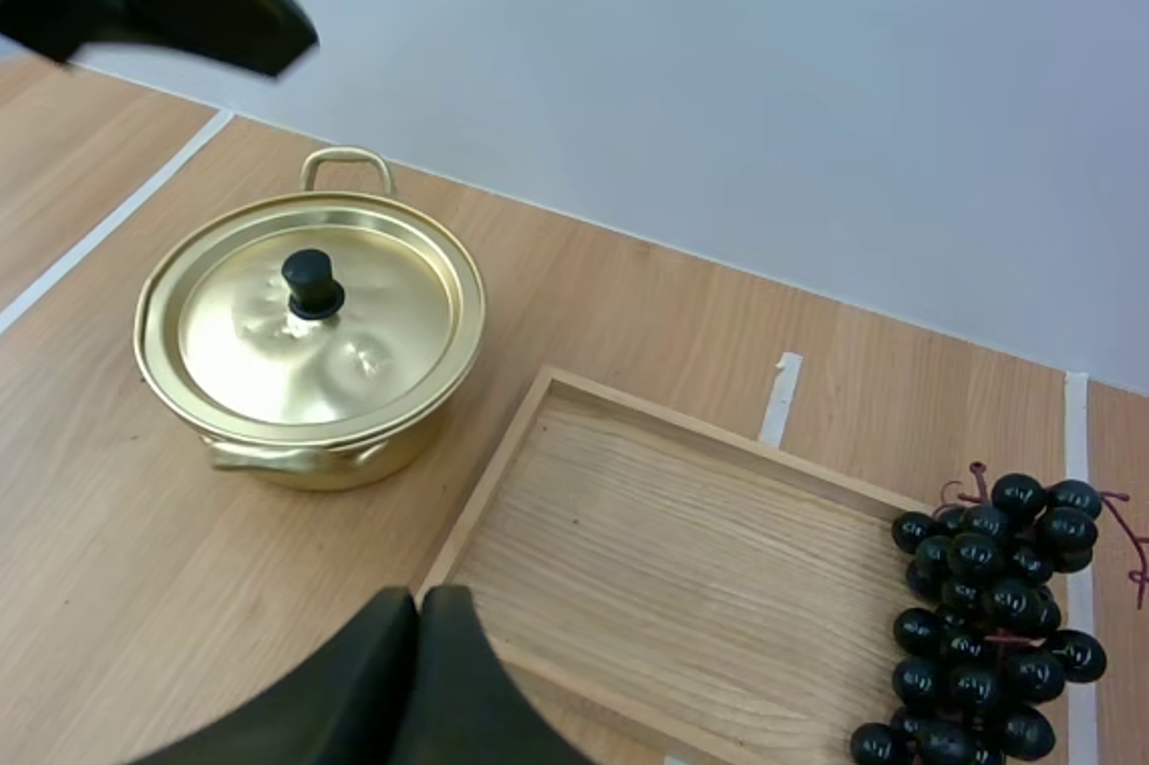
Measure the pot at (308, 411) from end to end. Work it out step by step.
Physical span ~ 16.6 cm
Edges: (224, 218), (421, 452)
Span in pixels = sqrt((421 - 224)**2 + (452 - 218)**2) = 306 px
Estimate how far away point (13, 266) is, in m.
0.498
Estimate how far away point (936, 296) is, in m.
0.473
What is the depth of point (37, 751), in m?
0.330
